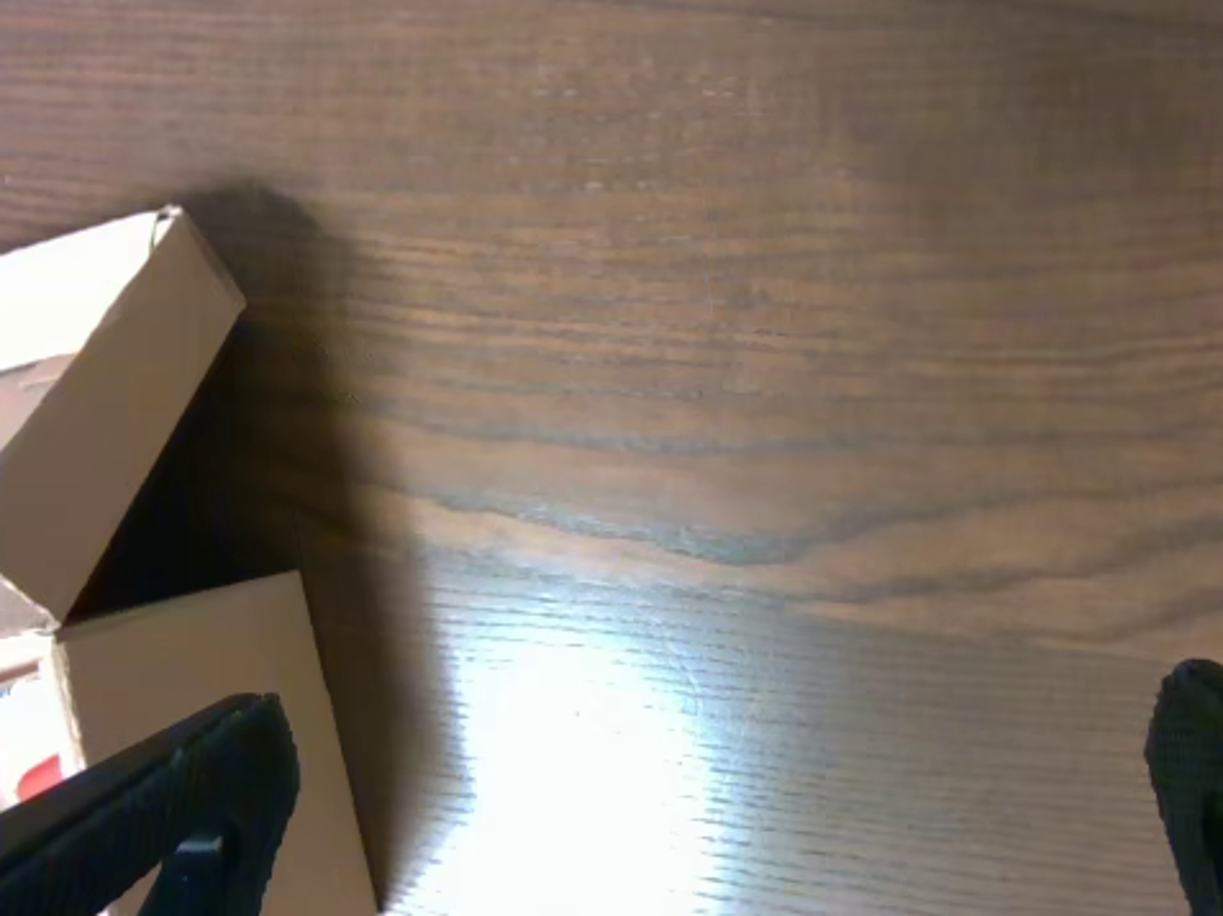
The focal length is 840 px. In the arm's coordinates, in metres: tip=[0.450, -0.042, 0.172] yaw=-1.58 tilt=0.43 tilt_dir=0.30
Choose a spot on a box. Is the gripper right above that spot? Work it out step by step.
Box: pixel (26, 365)
Going straight down, the gripper lands at: (774, 545)
Error right in the image ≈ -0.283 m
Error up in the image ≈ 0.061 m
Image right, in the arm's axes = (cos(yaw), sin(yaw)) = (cos(-1.58), sin(-1.58)) = (-0.009, -1.000)
Image up, in the arm's axes = (-sin(yaw), cos(yaw)) = (1.000, -0.009)
Move = error right × image right + error up × image up = -0.283 × (-0.009, -1.000) + 0.061 × (1.000, -0.009) = (0.064, 0.282) m
New position = tip + move = (0.450, -0.042) + (0.064, 0.282) = (0.514, 0.240) m
Distance to move = √(0.064² + 0.282²) = 0.289 m
Lined up (within 0.02 m)? 0.289 ≥ 0.02, so no
